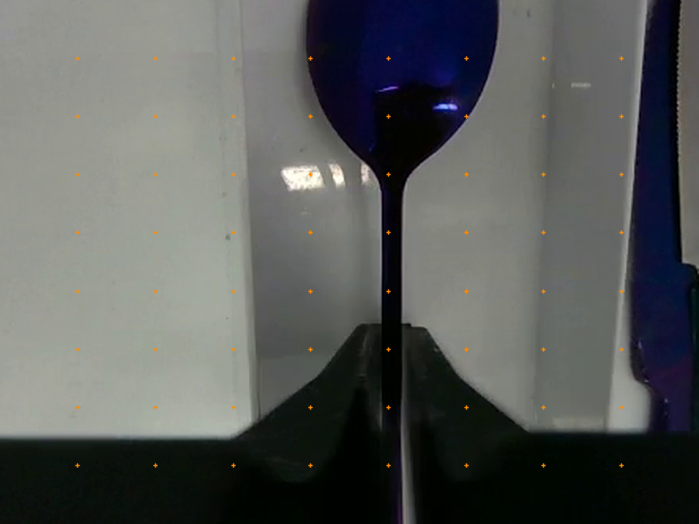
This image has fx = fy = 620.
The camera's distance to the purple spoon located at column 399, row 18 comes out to 4.7 inches.
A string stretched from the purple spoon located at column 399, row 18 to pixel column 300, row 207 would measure 1.8 inches.
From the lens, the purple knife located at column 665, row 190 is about 6.4 inches away.
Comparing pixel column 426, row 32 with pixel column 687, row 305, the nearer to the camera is pixel column 426, row 32.
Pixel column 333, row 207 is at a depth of 5.6 inches.
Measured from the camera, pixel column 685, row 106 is 6.2 inches away.
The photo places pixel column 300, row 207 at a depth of 5.6 inches.
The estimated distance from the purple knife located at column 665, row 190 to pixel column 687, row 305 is 1.4 inches.
